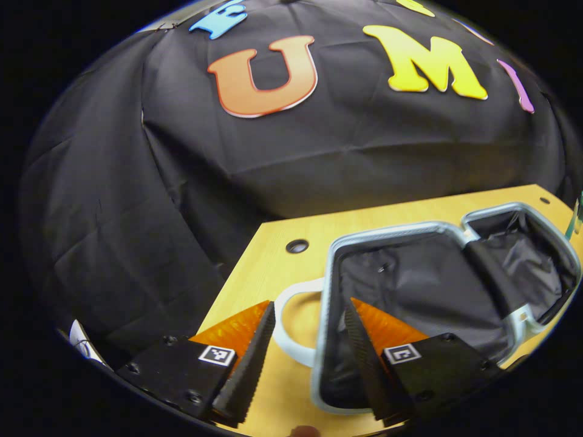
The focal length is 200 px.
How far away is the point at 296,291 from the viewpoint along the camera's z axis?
0.234 m

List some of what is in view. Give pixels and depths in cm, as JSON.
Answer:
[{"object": "small suitcase", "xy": [443, 286], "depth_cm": 17.4}, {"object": "wooden table", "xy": [272, 273], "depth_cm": 34.8}]

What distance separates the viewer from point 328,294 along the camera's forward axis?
0.683ft

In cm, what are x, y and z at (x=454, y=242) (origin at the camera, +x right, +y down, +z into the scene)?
(25.2, 4.3, 21.8)

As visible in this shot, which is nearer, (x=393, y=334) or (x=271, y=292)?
(x=393, y=334)

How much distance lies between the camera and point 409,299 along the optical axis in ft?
0.603

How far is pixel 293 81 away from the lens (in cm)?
35.3

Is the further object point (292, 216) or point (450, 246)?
point (292, 216)

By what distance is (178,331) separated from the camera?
0.478m

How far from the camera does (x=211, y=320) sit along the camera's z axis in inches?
10.34

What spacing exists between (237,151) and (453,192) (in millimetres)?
615

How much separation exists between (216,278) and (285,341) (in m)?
0.482

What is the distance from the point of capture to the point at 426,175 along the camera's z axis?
0.397m

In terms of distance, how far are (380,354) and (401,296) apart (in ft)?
0.550

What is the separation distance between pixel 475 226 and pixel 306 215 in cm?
41.1

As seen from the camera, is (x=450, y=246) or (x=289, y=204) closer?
(x=450, y=246)

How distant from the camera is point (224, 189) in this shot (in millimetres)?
521

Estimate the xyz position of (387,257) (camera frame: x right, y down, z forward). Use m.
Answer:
(0.142, 0.066, 0.258)
